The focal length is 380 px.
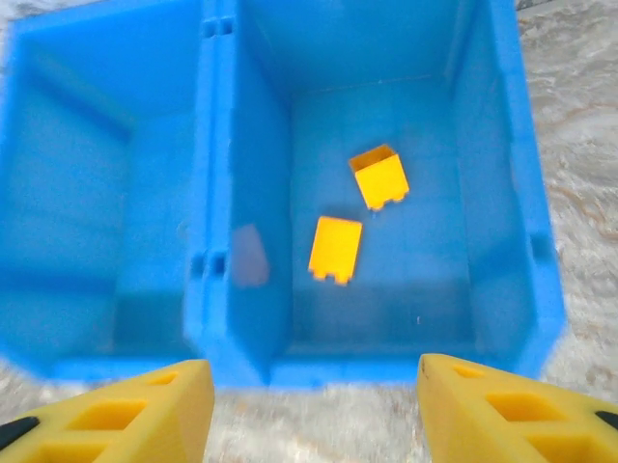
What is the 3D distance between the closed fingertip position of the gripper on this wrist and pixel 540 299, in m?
0.106

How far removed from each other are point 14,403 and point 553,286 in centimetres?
40.3

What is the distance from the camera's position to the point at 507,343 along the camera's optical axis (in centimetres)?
18.5

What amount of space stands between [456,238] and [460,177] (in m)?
0.045

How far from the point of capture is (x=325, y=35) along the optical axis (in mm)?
252

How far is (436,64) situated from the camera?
0.279m

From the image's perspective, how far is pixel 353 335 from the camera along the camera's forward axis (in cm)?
26.6

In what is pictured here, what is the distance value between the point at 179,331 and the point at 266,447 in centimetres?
10.8

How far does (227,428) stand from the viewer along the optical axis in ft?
0.898

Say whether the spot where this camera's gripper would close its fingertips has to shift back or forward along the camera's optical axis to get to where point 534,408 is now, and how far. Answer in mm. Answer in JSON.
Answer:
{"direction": "back", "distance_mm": 24}

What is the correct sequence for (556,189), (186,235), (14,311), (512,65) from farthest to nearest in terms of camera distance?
(186,235) > (556,189) > (14,311) > (512,65)

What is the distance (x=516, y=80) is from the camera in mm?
170

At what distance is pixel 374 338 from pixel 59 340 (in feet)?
0.718

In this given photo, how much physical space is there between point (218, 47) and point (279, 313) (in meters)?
0.164

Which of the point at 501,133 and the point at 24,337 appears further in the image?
the point at 24,337

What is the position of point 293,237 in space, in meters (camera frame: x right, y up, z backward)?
(-0.013, -0.004, -0.289)

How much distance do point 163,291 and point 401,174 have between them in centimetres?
20.7

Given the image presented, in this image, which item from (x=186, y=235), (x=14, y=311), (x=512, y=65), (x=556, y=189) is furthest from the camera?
(x=186, y=235)

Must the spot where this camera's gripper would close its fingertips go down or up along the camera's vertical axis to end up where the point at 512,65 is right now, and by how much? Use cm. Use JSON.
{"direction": "up", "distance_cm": 11.2}

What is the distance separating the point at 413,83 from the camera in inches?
11.61

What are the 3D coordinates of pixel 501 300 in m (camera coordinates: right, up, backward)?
(0.097, -0.035, -0.190)

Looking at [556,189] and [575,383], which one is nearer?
[575,383]

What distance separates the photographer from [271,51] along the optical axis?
0.263 meters

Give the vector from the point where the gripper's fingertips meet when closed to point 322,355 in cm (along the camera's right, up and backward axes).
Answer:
(0.6, -4.2, -14.3)

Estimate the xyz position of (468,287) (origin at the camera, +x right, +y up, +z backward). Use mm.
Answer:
(107, -38, -255)

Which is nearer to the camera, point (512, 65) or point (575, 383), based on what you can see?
point (512, 65)

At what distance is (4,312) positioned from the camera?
22.4 centimetres
